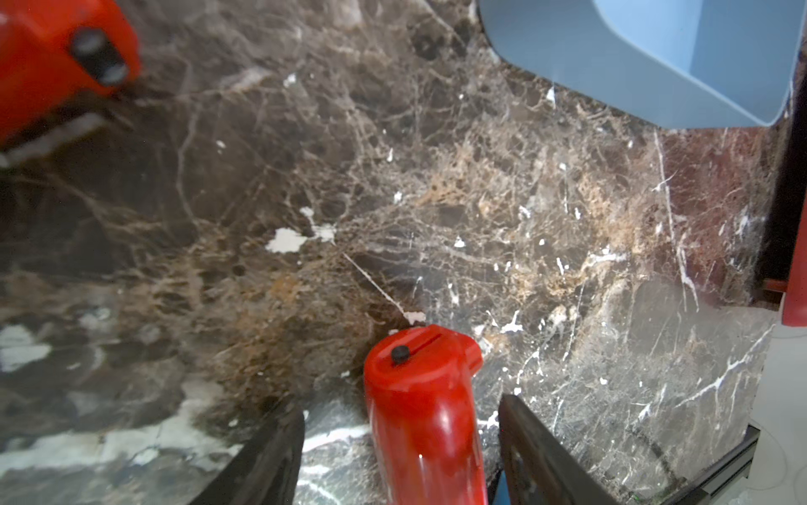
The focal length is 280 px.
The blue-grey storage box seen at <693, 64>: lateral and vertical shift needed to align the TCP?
184 mm right and 107 mm up, roughly.

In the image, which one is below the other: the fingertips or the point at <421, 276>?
In the image, the fingertips are below the point at <421, 276>.

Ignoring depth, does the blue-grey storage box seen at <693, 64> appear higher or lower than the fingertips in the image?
In the image, the blue-grey storage box seen at <693, 64> appears higher than the fingertips.

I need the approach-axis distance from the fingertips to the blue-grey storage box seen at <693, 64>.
Something like 145 mm.

